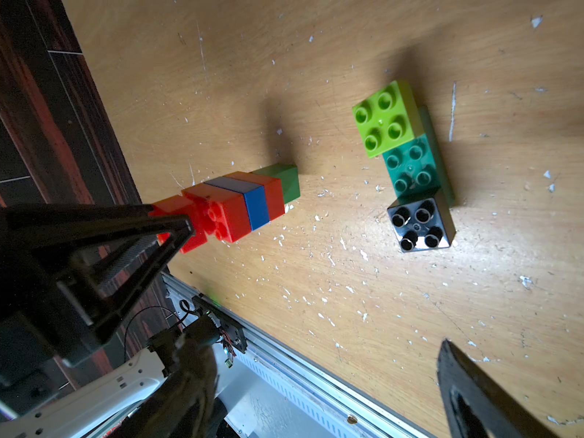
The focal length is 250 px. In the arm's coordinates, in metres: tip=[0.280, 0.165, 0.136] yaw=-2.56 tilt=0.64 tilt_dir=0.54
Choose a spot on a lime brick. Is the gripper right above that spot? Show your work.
Lime brick: pixel (388, 122)
Where the gripper would land: (404, 252)
Gap right in the image ≈ -0.021 m
Gap up in the image ≈ 0.072 m
Image right, in the arm's axes = (cos(yaw), sin(yaw)) = (cos(-2.56), sin(-2.56)) = (-0.836, -0.549)
Image up, in the arm's axes = (-sin(yaw), cos(yaw)) = (0.549, -0.836)
Move = gap right × image right + gap up × image up = -0.021 × (-0.836, -0.549) + 0.072 × (0.549, -0.836) = (0.057, -0.049) m
New position = tip + move = (0.280, 0.165) + (0.057, -0.049) = (0.337, 0.116) m
Length of the move = √(0.057² + (-0.049)²) = 0.075 m
Lined up (within 0.02 m)? 0.075 ≥ 0.02, so no
